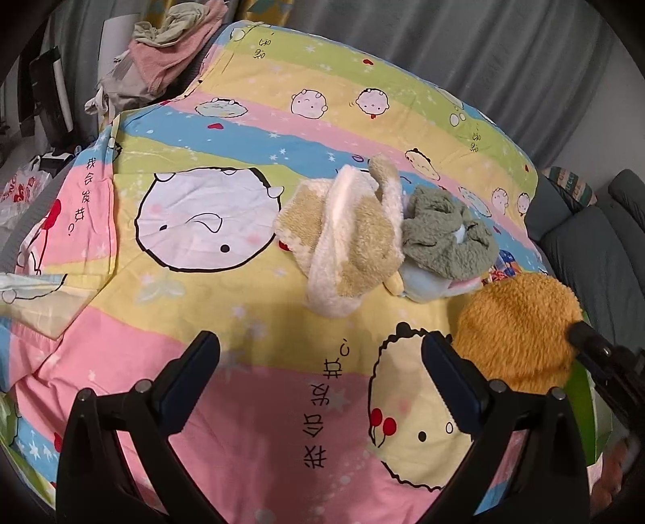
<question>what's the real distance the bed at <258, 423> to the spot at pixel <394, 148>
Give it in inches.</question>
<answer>21.4 inches</answer>
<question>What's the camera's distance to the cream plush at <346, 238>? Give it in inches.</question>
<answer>6.7 inches</answer>
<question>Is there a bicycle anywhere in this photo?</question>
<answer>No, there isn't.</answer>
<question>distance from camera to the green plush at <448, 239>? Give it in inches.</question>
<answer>6.5 inches</answer>
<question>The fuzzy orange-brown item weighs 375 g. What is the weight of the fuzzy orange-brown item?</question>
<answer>The fuzzy orange-brown item weighs 375 g.</answer>
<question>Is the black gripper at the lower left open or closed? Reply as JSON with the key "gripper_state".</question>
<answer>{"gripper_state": "open"}</answer>
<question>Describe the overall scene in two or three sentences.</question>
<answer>A colorful cover with pink, yellow, green and blue bands and cartoon faces is spread over a large surface, with several fuzzy items lying on it. Black gripper jaws reach in from the bottom of the view. Grey curtains hang behind, with dark cushioned seating on the right and a pile of cloth at the upper left.</answer>
